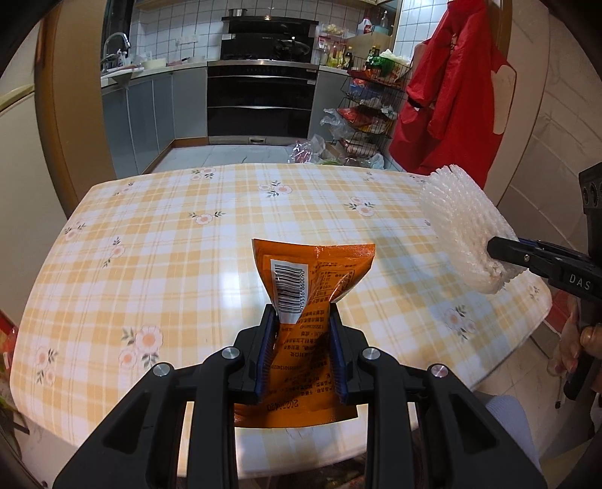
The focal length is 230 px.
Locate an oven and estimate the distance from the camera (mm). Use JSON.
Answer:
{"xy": [260, 102], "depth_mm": 1625}

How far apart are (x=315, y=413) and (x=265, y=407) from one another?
0.95 inches

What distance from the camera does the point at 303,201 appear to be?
446mm

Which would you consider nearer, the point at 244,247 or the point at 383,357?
the point at 383,357

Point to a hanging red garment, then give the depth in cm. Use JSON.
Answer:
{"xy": [448, 94], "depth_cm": 49.6}

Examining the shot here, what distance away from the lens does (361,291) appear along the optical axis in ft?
1.017

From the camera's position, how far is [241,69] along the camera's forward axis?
1377 mm

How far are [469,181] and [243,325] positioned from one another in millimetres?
283

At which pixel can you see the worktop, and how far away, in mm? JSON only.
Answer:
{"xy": [158, 241], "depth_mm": 325}

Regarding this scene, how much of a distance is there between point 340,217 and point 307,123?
1748 mm

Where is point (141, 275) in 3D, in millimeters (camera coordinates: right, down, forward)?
(-226, 37, 274)

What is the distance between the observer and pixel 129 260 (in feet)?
0.944

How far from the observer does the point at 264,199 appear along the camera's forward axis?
43.4 cm

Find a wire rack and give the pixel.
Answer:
(369, 98)

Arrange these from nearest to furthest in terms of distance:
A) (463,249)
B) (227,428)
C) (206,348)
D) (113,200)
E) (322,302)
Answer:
(227,428) < (322,302) < (463,249) < (206,348) < (113,200)

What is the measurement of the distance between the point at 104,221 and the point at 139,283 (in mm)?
209

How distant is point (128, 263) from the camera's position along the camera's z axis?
28.5 centimetres

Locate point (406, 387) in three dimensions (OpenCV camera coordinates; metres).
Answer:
(0.037, 0.048, 0.064)

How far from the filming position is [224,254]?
1.064 feet

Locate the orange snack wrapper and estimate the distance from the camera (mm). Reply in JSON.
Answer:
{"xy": [314, 278], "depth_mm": 120}

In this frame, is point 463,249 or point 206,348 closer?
point 463,249

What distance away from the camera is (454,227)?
0.161 metres
